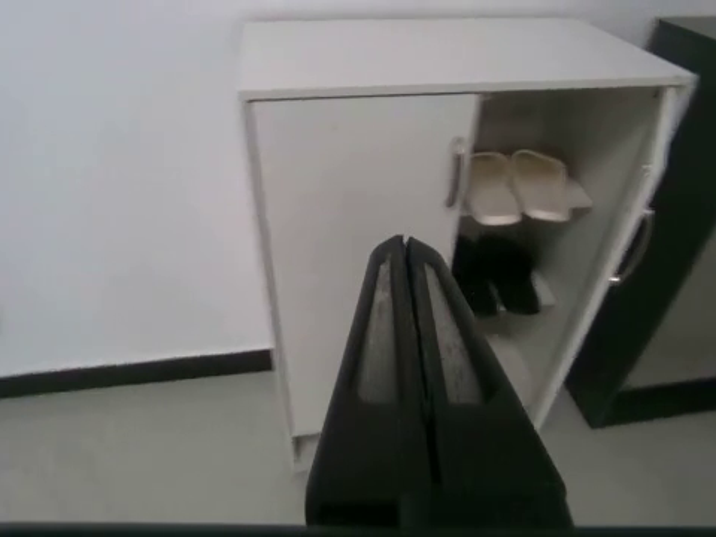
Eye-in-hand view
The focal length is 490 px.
[INFO] point 303,391 depth estimate (inches): 29.1
[INFO] point 220,261 z distance from camera (inches): 34.9
[INFO] Euclidean distance point 589,302 to point 220,261 (inches): 24.5
[INFO] depth to point 673,316 (inches): 30.6
[INFO] point 282,446 camera range (inches): 37.9
[INFO] point 412,151 observed depth (inches): 20.2
[INFO] sensor-to-point 397,185 distance (inches): 21.1
